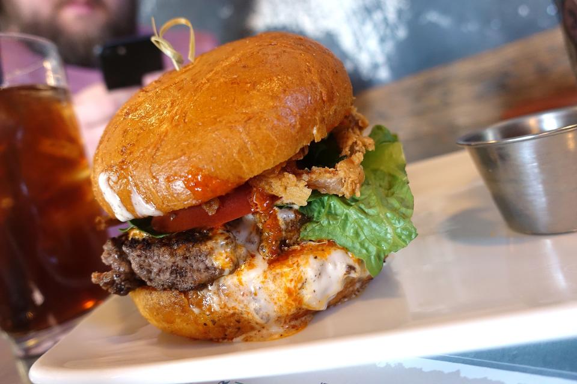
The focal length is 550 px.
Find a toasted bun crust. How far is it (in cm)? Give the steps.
Location: (218, 124)
Edge pixels: (94, 187), (339, 61)
Size in the image = √((339 - 94)² + (187 - 61)²) = 276 px
Actual size ≈ 10.9 cm
Distance from the camera = focal length · actual size / size in the image = 550 · 10.9 / 276 = 21.7 cm
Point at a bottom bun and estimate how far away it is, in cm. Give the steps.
Location: (258, 296)
Edge pixels: (148, 321), (366, 270)
Size in the image = √((366 - 148)² + (321 - 270)²) = 224 px
Actual size ≈ 9.4 cm
Distance from the camera = focal length · actual size / size in the image = 550 · 9.4 / 224 = 23.1 cm
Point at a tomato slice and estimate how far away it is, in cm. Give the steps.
Location: (205, 219)
Edge pixels: (152, 227), (250, 199)
Size in the image = √((250 - 152)² + (227 - 199)²) = 102 px
Actual size ≈ 4.3 cm
Distance from the camera = focal length · actual size / size in the image = 550 · 4.3 / 102 = 23.2 cm
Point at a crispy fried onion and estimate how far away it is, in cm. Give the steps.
Location: (322, 176)
Edge pixels: (273, 194), (374, 141)
Size in the image = √((374 - 273)² + (194 - 141)²) = 114 px
Actual size ≈ 4.7 cm
Distance from the camera = focal length · actual size / size in the image = 550 · 4.7 / 114 = 22.7 cm
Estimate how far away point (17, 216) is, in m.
0.308
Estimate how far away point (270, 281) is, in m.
0.227
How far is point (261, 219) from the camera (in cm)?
23.7
